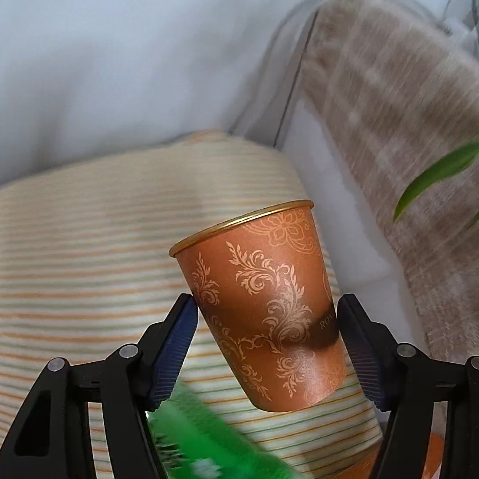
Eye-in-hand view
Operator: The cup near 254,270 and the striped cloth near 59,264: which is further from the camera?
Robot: The striped cloth is further.
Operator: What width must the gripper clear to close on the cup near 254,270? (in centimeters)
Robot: Roughly 5.1 cm.
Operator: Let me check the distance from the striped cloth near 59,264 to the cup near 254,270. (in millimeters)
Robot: About 190 mm apart.
